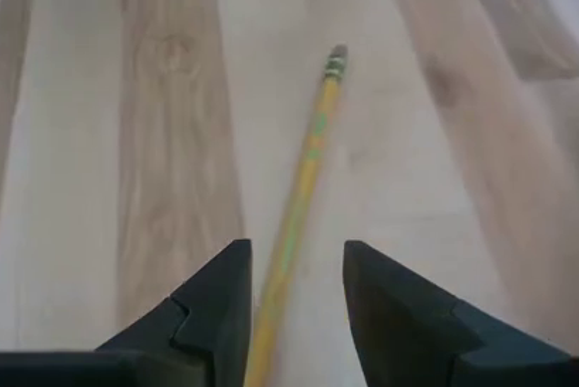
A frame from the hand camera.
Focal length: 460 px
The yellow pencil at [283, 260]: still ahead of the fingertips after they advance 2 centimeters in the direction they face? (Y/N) Y
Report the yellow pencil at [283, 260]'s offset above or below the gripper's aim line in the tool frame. down 2.9 centimeters
